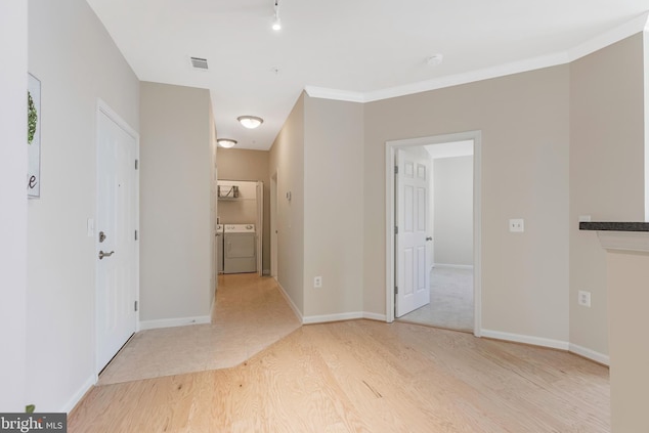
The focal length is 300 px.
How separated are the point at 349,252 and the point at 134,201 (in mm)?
2271

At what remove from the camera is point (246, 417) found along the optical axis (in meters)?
1.72

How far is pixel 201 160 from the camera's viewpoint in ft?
10.6

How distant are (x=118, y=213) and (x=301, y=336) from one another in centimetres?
198

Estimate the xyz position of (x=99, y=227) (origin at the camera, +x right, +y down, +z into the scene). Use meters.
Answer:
(-1.65, 0.08, 2.20)

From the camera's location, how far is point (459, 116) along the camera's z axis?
9.87ft

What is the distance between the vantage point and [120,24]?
2172 mm

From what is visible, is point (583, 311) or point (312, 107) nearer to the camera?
point (583, 311)

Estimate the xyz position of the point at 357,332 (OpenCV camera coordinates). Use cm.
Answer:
(33, 117, 303)

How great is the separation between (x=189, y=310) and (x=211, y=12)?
2751 mm

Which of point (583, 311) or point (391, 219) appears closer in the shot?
point (583, 311)

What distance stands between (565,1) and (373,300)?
2.95 meters

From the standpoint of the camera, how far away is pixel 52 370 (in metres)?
1.57

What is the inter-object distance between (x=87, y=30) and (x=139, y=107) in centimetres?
116

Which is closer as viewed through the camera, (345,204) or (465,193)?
(345,204)

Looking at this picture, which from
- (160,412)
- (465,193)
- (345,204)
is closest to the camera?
(160,412)

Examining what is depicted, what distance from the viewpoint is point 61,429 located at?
3.98 feet

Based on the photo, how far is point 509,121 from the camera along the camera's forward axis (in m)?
2.80

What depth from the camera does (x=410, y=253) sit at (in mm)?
3602

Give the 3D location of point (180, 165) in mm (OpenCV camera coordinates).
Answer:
(-1529, -542, 3182)

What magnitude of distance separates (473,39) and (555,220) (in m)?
1.68

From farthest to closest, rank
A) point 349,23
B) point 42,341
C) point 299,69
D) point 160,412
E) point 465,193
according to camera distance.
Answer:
point 465,193
point 299,69
point 349,23
point 160,412
point 42,341

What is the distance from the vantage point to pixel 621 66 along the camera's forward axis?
2.25 meters
